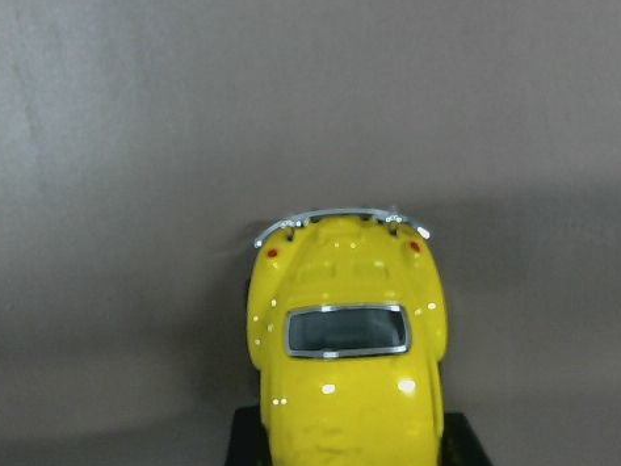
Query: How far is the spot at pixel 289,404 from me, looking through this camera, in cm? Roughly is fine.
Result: It's roughly 12 cm from the lens.
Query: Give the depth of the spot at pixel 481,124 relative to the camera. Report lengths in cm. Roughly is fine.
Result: About 15 cm from the camera.
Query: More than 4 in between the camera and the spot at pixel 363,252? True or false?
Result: true
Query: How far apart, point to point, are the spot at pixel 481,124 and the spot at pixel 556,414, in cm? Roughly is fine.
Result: About 8 cm, straight-line.
